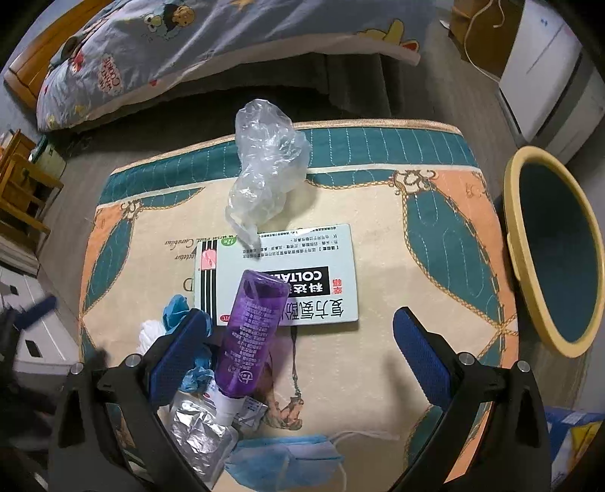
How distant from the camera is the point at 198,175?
0.231m

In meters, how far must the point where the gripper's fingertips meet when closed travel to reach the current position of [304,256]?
0.050

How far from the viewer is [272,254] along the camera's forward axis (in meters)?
0.172

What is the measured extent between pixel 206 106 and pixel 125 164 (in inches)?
14.09

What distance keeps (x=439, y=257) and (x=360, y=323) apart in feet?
0.286

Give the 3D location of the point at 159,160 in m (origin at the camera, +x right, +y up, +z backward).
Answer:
(-0.180, 0.112, -0.244)

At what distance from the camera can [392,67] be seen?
12.12 inches

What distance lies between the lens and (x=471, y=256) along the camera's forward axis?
0.166m

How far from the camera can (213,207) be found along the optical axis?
0.219 meters

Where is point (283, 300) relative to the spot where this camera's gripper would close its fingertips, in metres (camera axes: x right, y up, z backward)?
(-0.012, 0.002, -0.018)

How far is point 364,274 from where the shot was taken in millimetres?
178

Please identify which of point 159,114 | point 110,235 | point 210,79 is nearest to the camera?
point 110,235

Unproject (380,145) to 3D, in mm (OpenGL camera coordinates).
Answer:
(84, 106, -213)

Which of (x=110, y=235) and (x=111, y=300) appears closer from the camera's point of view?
(x=111, y=300)

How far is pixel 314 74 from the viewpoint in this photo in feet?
1.093

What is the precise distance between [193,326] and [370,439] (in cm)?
16.1

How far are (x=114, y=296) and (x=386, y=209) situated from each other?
12.01 inches

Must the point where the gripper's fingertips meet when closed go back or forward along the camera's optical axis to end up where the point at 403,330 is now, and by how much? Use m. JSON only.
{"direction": "back", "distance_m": 0.027}

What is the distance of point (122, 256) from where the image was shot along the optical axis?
21.8cm

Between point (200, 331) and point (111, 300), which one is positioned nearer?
point (200, 331)

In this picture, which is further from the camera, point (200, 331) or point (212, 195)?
point (212, 195)

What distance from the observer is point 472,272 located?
0.162 meters

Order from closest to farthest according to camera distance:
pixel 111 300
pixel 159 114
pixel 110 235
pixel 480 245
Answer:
pixel 480 245 → pixel 111 300 → pixel 110 235 → pixel 159 114

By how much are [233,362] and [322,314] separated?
69mm

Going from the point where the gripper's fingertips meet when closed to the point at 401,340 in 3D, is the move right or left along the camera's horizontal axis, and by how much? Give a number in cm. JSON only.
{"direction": "right", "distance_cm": 5.1}

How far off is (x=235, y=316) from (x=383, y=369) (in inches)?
4.61

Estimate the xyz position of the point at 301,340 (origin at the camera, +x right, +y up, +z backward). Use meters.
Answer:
(0.002, -0.072, -0.170)
